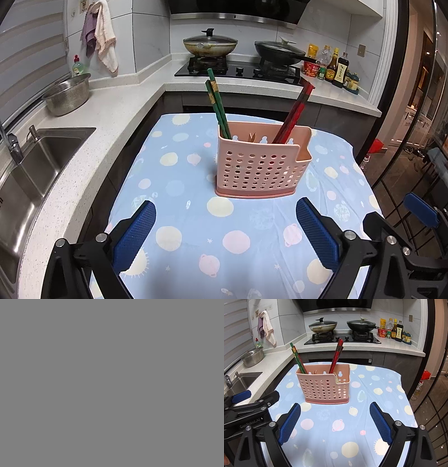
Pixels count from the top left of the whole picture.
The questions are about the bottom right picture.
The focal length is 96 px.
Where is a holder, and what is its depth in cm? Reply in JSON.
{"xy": [325, 385], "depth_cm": 32.3}
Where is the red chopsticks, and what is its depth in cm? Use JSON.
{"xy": [336, 355], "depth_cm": 31.2}
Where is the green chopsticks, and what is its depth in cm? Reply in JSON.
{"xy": [297, 359], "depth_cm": 32.8}
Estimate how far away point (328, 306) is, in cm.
95.1
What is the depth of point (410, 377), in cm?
88.0
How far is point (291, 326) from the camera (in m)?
0.864
